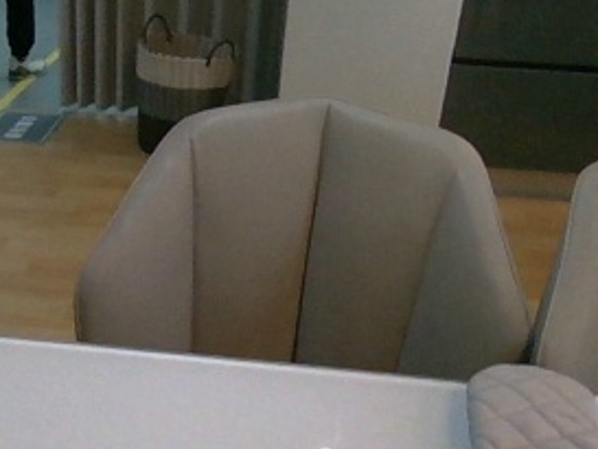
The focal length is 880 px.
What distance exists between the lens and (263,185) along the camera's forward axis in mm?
900

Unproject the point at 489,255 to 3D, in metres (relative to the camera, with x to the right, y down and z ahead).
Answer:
(0.182, 0.032, 0.885)

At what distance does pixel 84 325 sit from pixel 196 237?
0.144 meters

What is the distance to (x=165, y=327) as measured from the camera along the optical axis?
0.888m

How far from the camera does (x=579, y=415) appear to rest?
0.733 meters

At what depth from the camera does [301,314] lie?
926 millimetres

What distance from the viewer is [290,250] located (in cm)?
91.2

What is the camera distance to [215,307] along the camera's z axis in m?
0.907

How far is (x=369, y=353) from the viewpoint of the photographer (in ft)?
3.012

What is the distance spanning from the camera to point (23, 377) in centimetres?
78.4

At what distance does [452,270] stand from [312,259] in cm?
13.9

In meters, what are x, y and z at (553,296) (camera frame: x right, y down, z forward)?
(0.246, 0.074, 0.897)

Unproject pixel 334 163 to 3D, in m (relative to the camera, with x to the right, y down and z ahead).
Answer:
(0.033, -0.059, 0.914)

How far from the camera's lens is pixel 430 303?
897 mm
